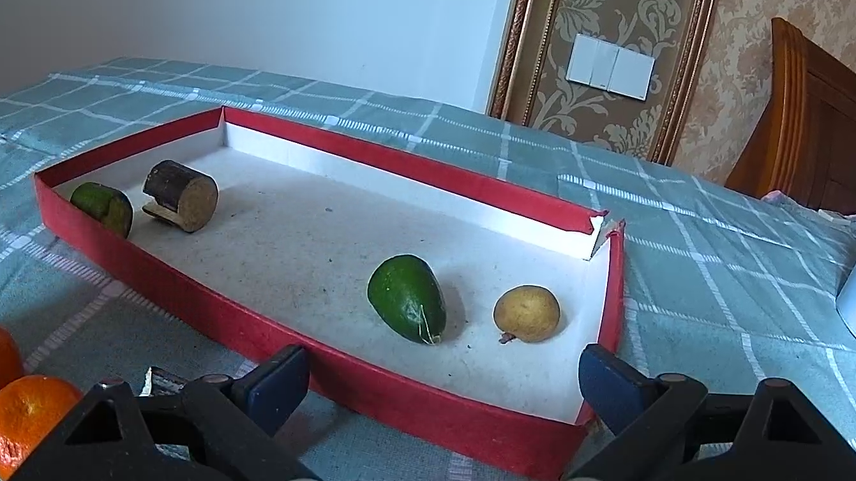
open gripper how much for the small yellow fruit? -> 1.3 in
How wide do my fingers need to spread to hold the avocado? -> 1.2 in
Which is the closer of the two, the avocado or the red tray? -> The red tray
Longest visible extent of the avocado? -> 1.7 in
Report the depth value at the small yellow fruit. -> 8.3 in
